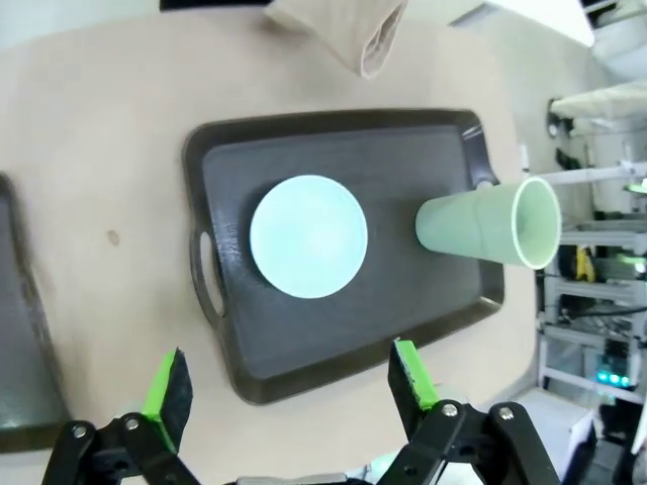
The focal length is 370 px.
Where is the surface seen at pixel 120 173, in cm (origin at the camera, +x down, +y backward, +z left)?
(-7.6, -32.3, 19.3)

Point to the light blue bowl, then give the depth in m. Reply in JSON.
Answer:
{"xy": [308, 235], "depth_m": 0.338}

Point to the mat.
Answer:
[349,30]

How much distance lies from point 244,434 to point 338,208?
272 millimetres

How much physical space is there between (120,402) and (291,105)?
0.372 metres

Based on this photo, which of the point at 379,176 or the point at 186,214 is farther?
the point at 379,176

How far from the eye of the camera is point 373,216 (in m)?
0.424

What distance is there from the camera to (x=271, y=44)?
37.5cm

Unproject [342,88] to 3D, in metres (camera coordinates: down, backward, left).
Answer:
(-0.193, -0.409, -0.032)

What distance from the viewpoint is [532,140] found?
180.7cm

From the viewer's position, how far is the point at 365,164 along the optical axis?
0.419 m

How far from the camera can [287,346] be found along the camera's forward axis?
0.388 metres

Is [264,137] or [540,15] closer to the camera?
[264,137]

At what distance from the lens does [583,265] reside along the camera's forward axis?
70.35 inches

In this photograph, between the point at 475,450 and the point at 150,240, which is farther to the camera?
the point at 150,240

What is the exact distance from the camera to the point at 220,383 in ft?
1.205

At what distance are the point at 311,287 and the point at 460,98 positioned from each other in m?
0.365

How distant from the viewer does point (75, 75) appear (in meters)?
0.296

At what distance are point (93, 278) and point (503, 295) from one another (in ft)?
1.711
